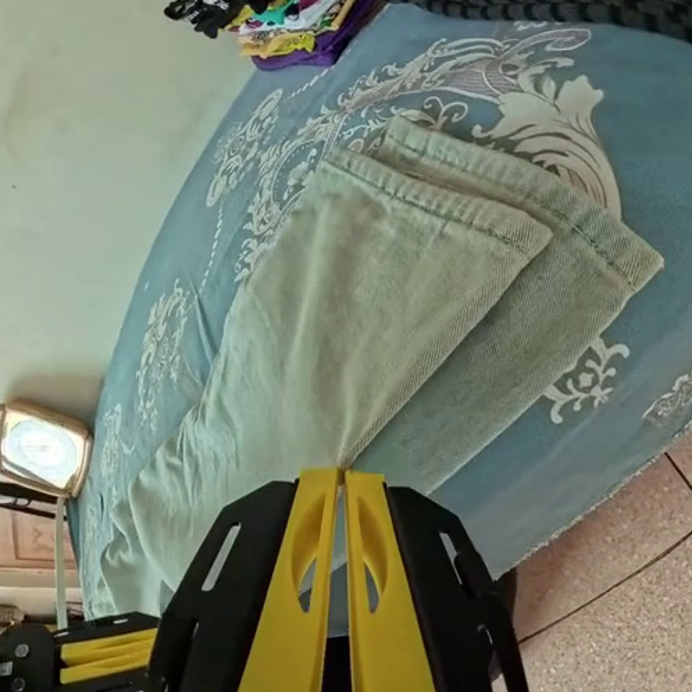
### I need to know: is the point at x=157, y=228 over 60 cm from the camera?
yes

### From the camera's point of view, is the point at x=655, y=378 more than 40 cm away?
no

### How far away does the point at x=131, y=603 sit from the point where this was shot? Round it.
48 cm

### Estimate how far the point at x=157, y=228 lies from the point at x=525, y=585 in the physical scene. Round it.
117 cm

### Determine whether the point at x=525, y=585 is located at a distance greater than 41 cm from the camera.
yes

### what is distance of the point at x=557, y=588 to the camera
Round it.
59 cm

